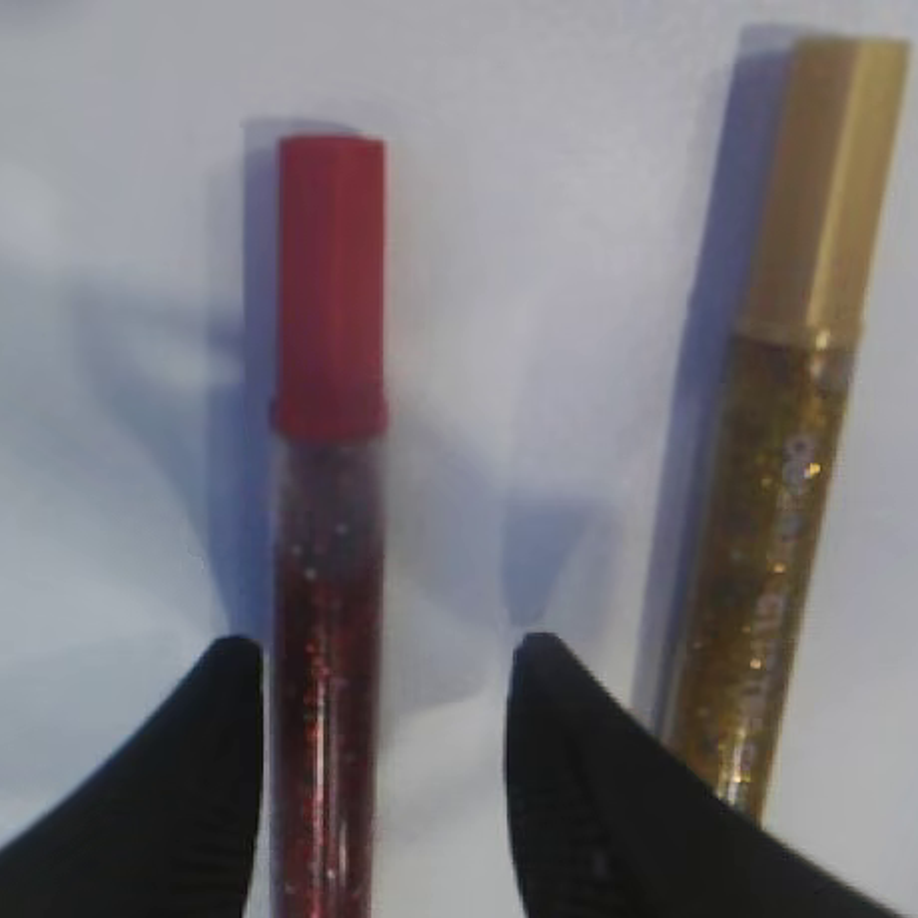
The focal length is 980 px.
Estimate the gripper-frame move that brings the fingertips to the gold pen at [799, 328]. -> Right by 0.045 meters, up by 0.046 meters and forward by 0.006 meters
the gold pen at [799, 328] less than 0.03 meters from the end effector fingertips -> No
